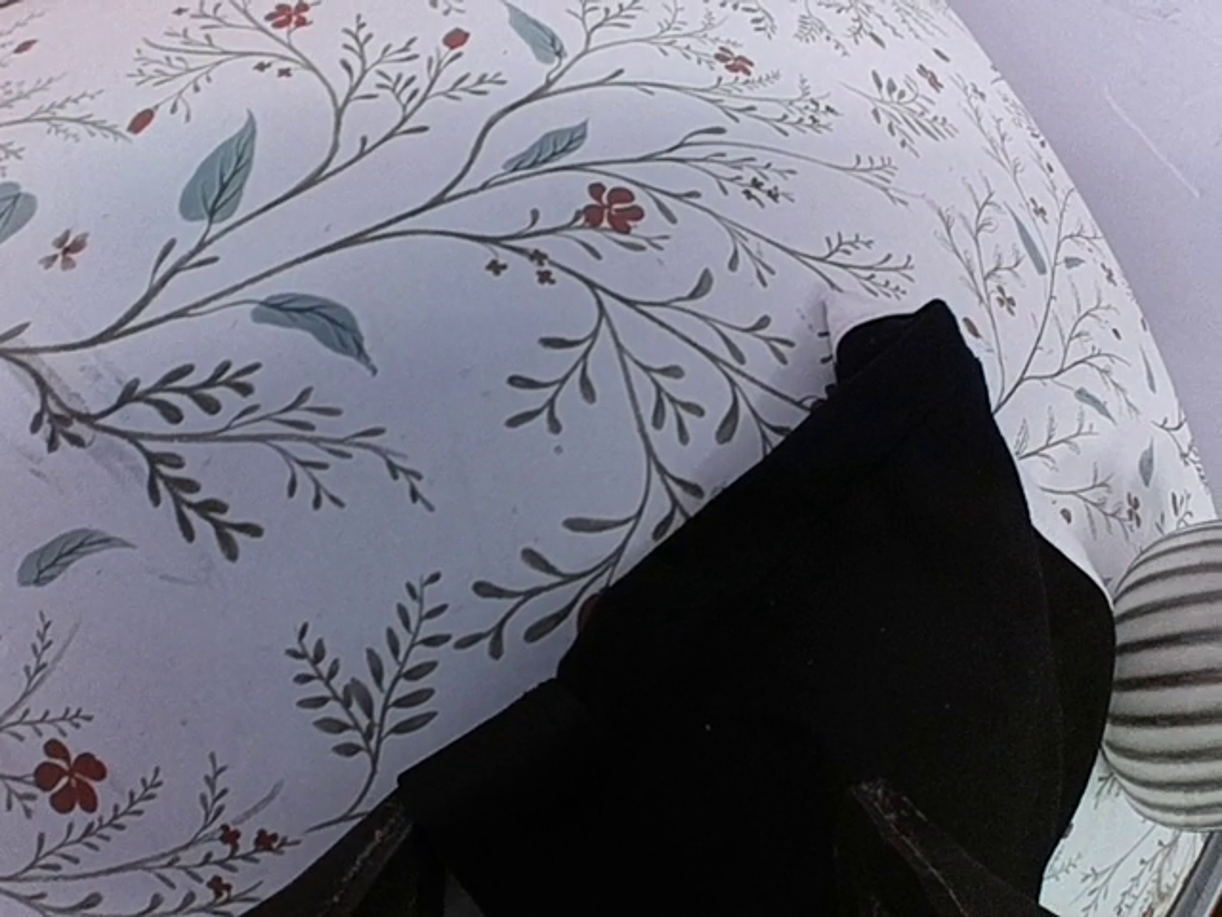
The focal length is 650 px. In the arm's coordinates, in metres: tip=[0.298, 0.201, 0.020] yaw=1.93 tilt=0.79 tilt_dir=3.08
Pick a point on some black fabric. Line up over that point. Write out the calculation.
Black fabric: pixel (841, 631)
Spot straight below the gripper: (594, 771)
Offset right in the image ≈ 0.050 m
Offset up in the image ≈ 0.022 m
Image right, in the arm's axes = (cos(yaw), sin(yaw)) = (cos(1.93), sin(1.93)) = (-0.352, 0.936)
Image up, in the arm's axes = (-sin(yaw), cos(yaw)) = (-0.936, -0.352)
Move = offset right × image right + offset up × image up = 0.050 × (-0.352, 0.936) + 0.022 × (-0.936, -0.352) = (-0.038, 0.039) m
New position = tip + move = (0.298, 0.201) + (-0.038, 0.039) = (0.260, 0.240) m
Distance to move = √((-0.038)² + 0.039²) = 0.054 m
Lined up before moving (within 0.02 m)? 0.054 ≥ 0.02, so no
